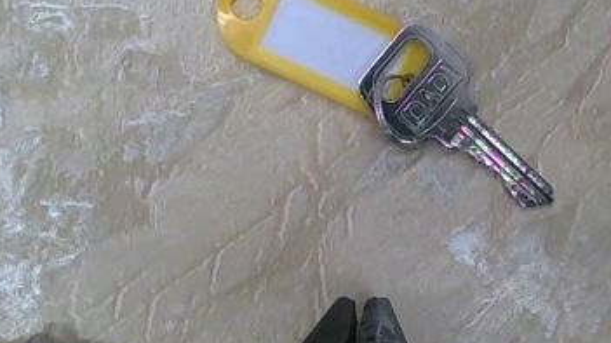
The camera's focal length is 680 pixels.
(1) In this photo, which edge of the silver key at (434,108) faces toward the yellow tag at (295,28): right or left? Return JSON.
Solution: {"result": "left"}
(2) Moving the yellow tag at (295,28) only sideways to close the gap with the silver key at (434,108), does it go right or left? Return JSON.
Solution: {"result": "right"}
